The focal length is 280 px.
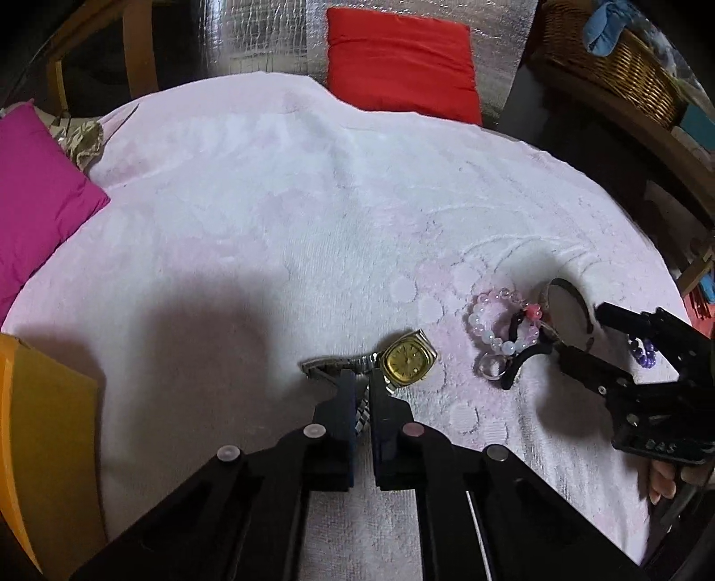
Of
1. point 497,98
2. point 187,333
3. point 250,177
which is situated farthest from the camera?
point 497,98

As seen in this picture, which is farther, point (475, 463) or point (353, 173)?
point (353, 173)

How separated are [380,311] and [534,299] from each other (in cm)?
11.2

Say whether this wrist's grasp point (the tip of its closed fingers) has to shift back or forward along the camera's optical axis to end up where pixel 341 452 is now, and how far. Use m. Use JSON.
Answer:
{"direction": "back", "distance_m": 0.057}

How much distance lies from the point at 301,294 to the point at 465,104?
0.690 metres

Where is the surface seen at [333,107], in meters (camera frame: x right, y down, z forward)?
(-0.036, -0.302, 0.334)

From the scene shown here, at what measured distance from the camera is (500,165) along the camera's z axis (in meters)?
0.302

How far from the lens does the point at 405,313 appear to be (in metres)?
0.156

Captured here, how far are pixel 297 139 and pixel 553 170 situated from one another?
1.422 ft

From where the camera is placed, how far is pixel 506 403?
0.129 m

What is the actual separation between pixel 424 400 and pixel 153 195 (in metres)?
0.320

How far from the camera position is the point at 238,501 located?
0.174 feet

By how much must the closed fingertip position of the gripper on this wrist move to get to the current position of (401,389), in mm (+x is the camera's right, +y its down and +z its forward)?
(23, 7, 4)

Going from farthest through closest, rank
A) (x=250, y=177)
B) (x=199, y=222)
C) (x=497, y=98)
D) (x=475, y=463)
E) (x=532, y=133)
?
(x=532, y=133) > (x=497, y=98) > (x=250, y=177) > (x=199, y=222) > (x=475, y=463)

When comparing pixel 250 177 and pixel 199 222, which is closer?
pixel 199 222

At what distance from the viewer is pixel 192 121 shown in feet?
0.923

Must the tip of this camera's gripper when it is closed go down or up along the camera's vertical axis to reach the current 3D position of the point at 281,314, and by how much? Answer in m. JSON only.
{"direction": "up", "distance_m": 0.031}

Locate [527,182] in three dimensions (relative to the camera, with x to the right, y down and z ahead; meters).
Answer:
(0.226, -0.166, 0.286)

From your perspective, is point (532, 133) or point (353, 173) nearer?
point (353, 173)

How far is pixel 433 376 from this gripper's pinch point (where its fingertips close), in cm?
4.2

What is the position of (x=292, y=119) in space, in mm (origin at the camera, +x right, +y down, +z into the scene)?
(-86, -250, 296)

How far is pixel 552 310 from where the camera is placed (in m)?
0.161

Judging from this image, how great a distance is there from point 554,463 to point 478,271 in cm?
13.5

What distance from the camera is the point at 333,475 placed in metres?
0.067

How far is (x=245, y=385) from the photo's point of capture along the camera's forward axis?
0.125m

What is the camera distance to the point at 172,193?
22.1 centimetres

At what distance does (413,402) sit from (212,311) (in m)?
0.123
